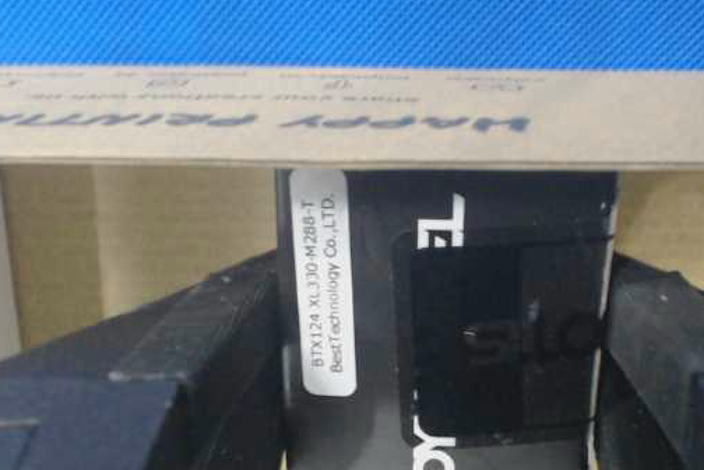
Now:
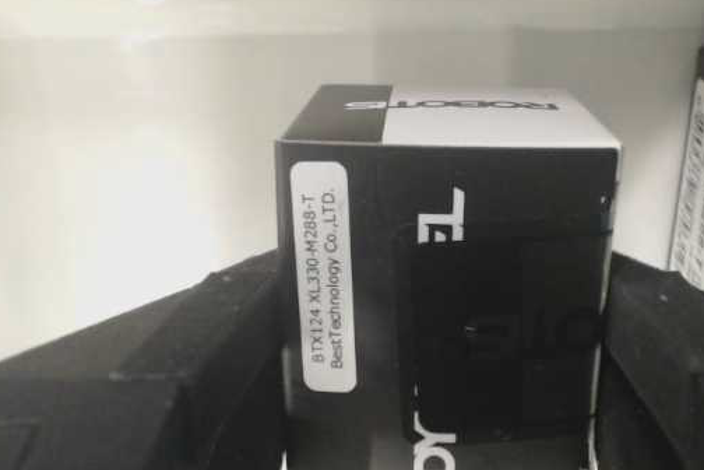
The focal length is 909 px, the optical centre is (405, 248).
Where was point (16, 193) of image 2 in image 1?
out of view
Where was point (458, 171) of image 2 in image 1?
moved
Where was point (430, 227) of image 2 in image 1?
moved
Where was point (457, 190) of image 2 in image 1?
moved
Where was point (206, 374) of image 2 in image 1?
on the gripper
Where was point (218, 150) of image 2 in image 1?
out of view
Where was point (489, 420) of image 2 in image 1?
moved
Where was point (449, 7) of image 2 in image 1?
out of view
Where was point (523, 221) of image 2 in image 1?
moved
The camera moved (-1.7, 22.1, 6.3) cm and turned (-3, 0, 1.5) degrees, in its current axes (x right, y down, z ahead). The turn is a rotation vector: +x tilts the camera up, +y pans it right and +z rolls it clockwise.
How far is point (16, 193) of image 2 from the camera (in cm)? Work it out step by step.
In image 1: out of view, so can't triangulate
Depth: about 20.9 cm
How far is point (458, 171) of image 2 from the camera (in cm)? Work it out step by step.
In image 1: it moved, so can't triangulate
Depth: about 11.6 cm
